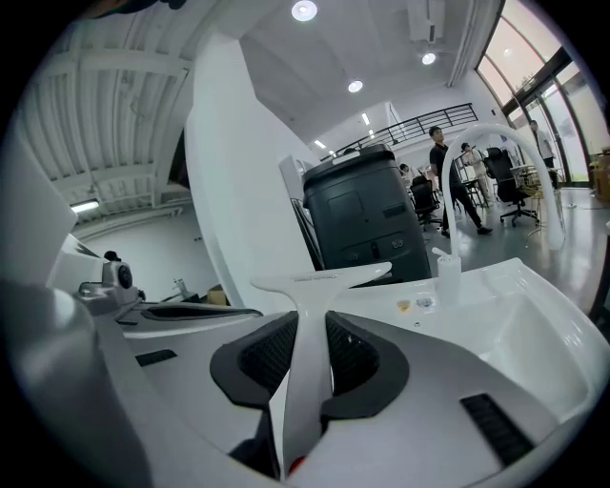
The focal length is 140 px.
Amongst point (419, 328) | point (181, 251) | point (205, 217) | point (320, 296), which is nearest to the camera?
point (320, 296)

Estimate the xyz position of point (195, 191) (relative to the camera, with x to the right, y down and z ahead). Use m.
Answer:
(-1.031, -0.459, 1.051)

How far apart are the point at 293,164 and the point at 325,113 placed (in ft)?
12.221

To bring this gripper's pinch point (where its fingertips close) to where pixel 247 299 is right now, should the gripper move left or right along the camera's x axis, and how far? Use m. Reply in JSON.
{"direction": "left", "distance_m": 0.224}

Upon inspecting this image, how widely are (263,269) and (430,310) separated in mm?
454

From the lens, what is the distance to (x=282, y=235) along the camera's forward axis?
1.590ft

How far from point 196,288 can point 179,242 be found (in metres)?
1.157

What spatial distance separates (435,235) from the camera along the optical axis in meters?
2.085

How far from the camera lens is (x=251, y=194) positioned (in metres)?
0.407

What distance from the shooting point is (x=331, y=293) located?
110mm

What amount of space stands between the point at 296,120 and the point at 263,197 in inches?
206.99

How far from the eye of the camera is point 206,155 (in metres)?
0.399

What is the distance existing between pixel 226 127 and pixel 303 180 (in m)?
0.413

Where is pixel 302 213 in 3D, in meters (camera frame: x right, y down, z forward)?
(-0.066, -0.231, 1.159)

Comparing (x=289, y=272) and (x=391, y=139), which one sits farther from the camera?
(x=391, y=139)

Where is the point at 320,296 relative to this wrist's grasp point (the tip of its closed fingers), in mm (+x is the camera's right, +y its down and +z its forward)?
(15, -10, 3)

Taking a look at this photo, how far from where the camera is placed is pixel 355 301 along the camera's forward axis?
1.421ft

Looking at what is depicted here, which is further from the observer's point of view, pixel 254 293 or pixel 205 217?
pixel 205 217

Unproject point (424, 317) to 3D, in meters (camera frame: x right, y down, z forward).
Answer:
(0.276, 0.184, 0.271)

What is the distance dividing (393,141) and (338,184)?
4.904 m

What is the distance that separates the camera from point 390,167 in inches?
23.49

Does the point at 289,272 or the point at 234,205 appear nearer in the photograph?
the point at 234,205

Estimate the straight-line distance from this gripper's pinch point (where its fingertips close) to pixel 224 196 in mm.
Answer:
418

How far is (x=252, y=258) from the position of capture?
0.385m

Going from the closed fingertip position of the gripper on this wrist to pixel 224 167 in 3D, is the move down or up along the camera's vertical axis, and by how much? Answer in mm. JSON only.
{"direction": "up", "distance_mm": 272}

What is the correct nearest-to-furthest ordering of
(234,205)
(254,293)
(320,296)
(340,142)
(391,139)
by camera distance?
(320,296)
(234,205)
(254,293)
(391,139)
(340,142)

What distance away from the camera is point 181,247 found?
2714mm
